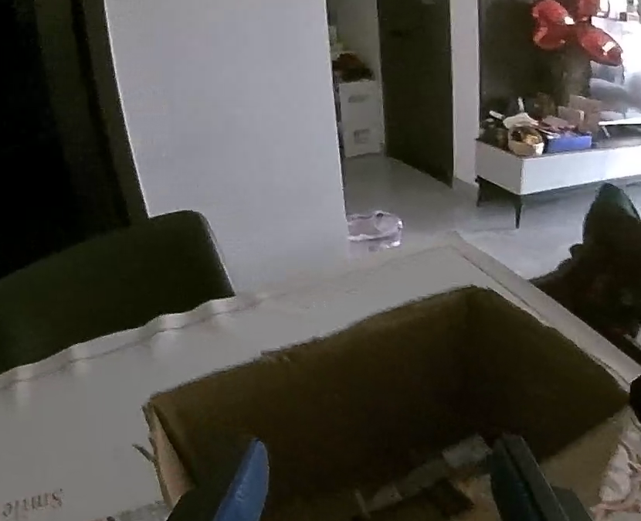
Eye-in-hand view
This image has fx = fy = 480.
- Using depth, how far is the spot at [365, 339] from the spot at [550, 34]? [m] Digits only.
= 2.58
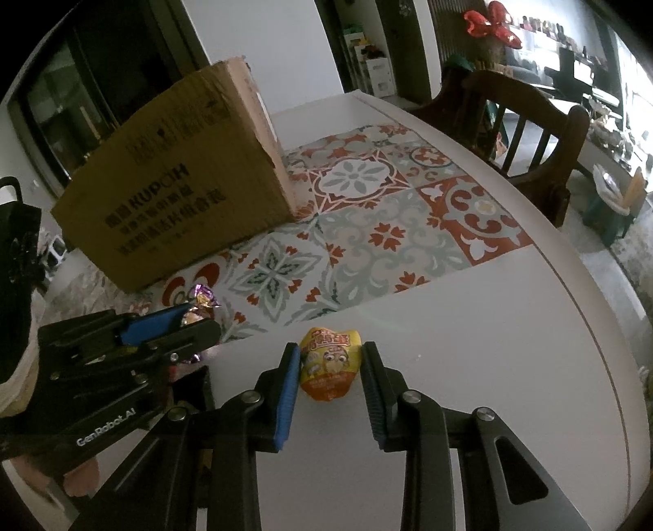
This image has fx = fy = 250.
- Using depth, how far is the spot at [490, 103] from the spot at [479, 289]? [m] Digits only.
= 0.47
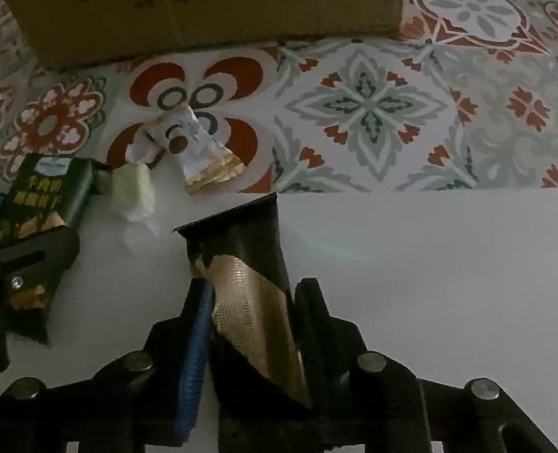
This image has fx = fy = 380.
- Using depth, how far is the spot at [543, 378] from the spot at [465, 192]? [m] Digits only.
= 0.09
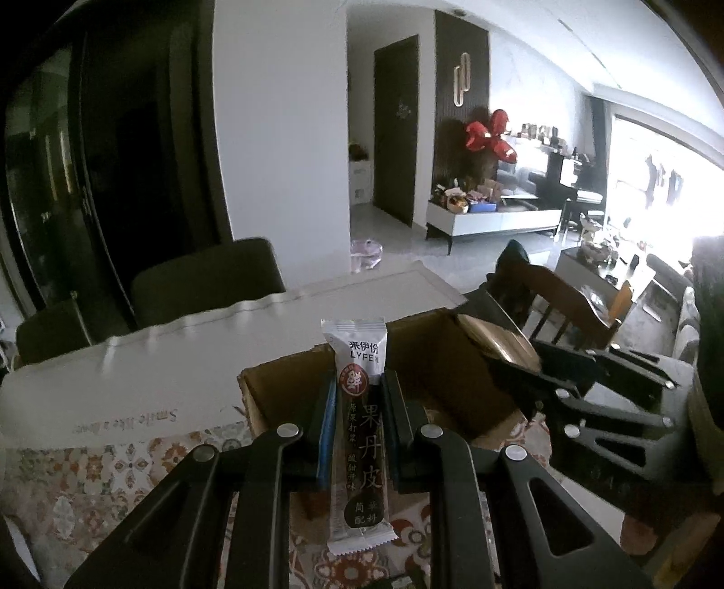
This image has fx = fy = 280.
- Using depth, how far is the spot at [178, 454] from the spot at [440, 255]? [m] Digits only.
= 2.36
